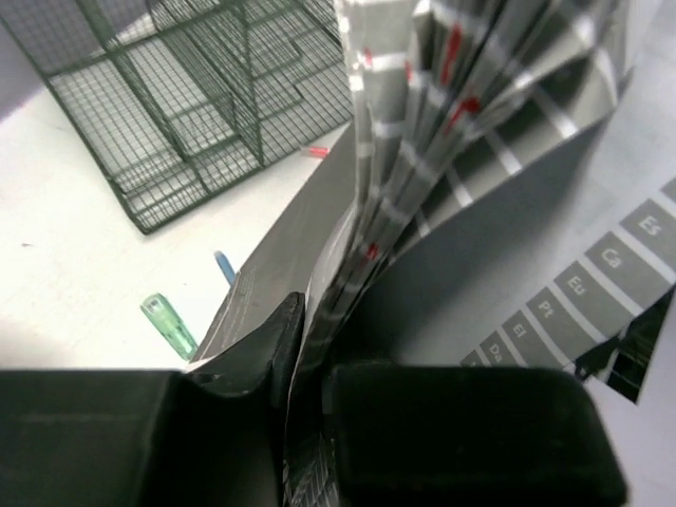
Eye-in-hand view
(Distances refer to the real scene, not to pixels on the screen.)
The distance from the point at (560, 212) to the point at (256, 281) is 6.5 inches.
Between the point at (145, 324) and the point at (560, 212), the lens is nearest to the point at (560, 212).
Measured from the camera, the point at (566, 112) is 2.6 inches away.
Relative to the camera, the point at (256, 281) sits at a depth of 8.9 inches.
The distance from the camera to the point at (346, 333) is 4.0 inches.
